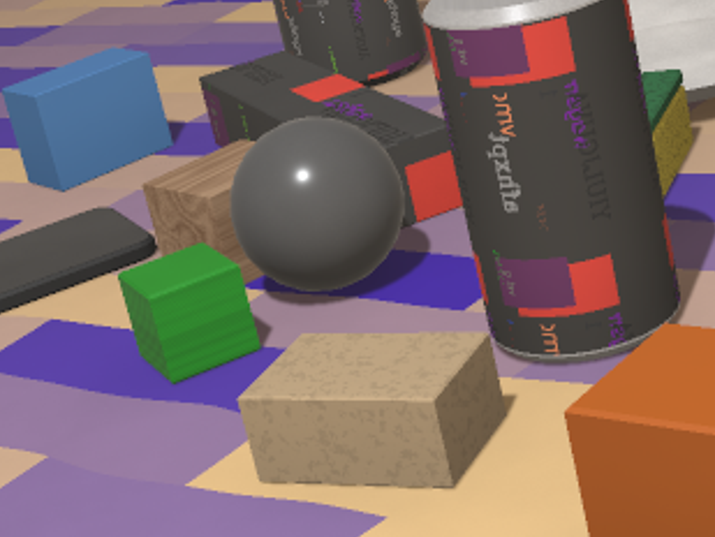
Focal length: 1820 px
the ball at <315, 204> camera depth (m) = 0.666
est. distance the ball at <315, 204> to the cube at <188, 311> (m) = 0.061
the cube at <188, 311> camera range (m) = 0.650
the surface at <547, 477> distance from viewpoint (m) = 0.533
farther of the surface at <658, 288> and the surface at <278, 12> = surface at <278, 12>
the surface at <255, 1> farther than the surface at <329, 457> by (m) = 0.663
